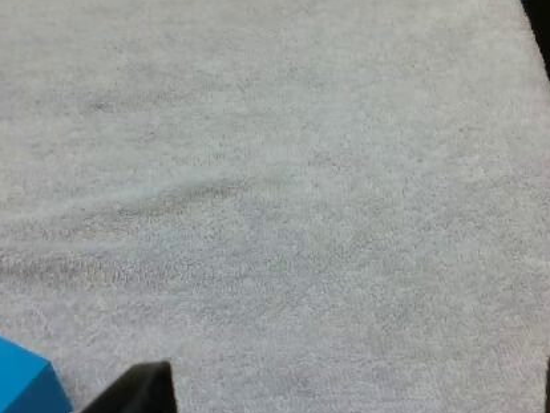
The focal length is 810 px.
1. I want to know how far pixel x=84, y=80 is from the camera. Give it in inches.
~21.9 inches
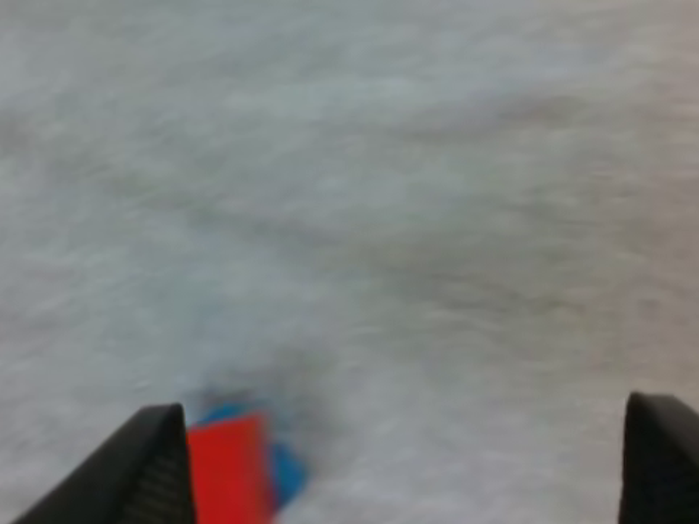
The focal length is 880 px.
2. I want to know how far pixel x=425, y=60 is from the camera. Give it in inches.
~12.5 inches
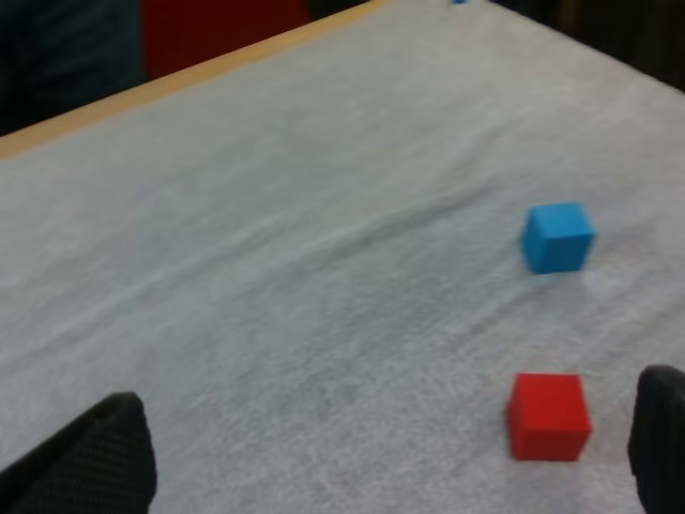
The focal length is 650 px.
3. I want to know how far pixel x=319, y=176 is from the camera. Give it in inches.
~24.5 inches
